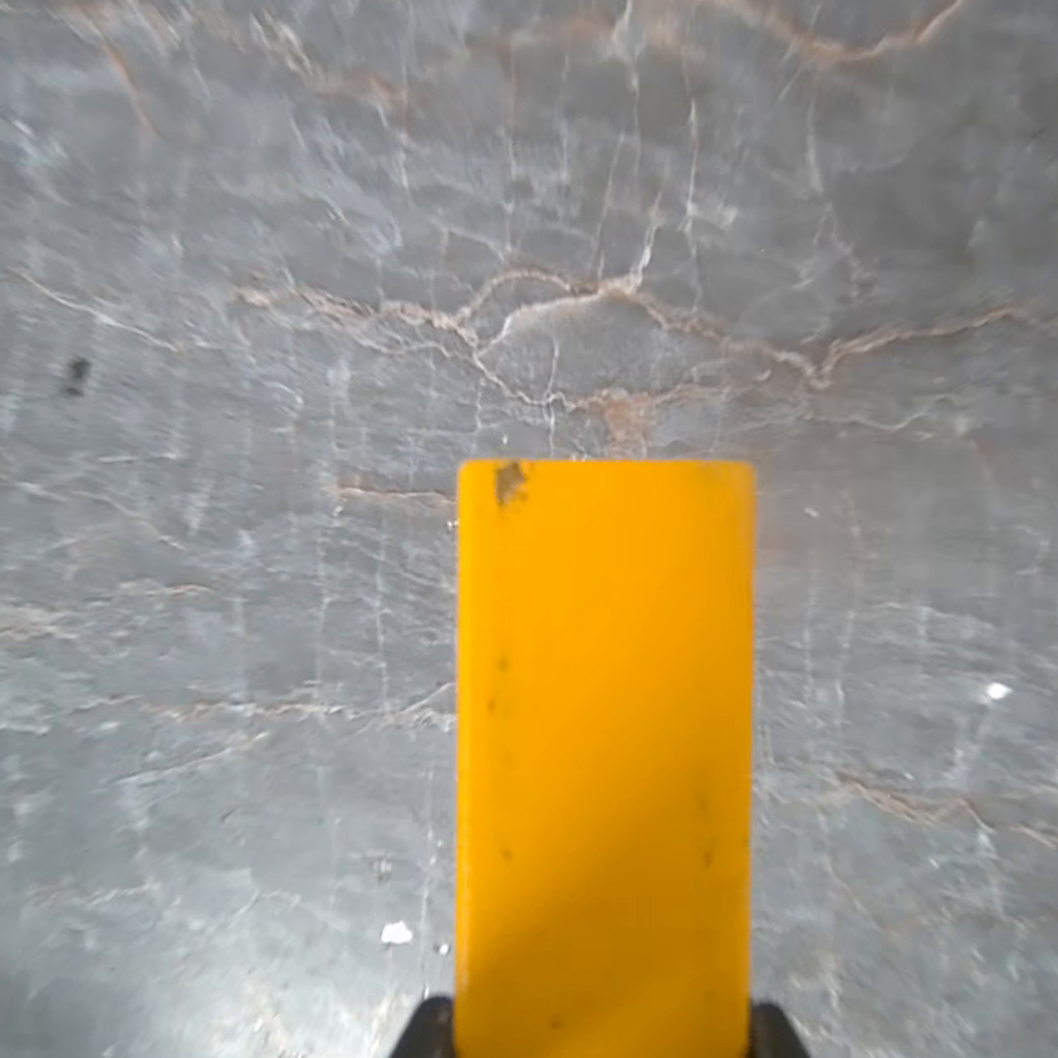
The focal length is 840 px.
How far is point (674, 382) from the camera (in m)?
0.189
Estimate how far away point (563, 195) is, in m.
0.188
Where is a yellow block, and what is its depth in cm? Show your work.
Location: (606, 554)
Endpoints: (457, 886), (747, 888)
Apparent span = sqrt((747 - 457)^2 + (888 - 886)^2) = 290 px
Physical span ≈ 2.7 cm
Depth = focal length * physical span / apparent span = 840 * 2.7 / 290 = 7.8 cm
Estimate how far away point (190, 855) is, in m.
0.195
